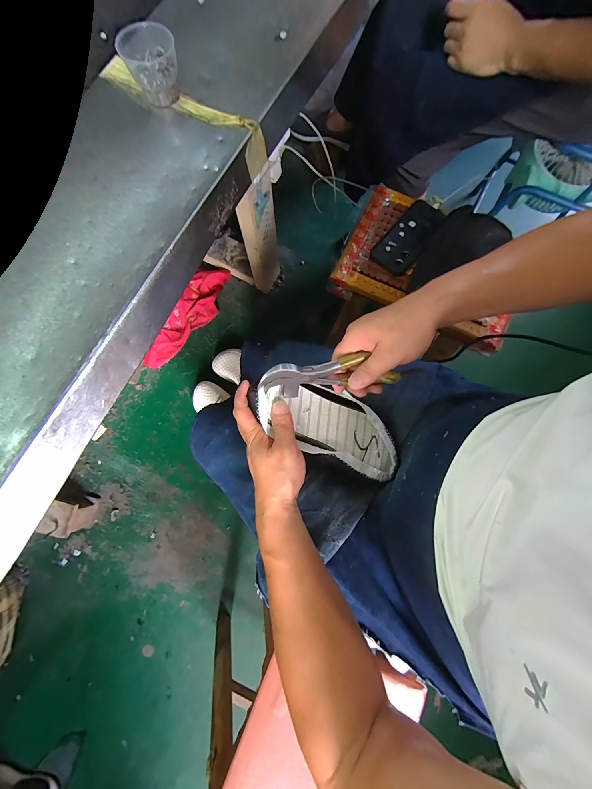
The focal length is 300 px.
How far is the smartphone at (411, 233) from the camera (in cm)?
61.1
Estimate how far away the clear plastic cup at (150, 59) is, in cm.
36.7
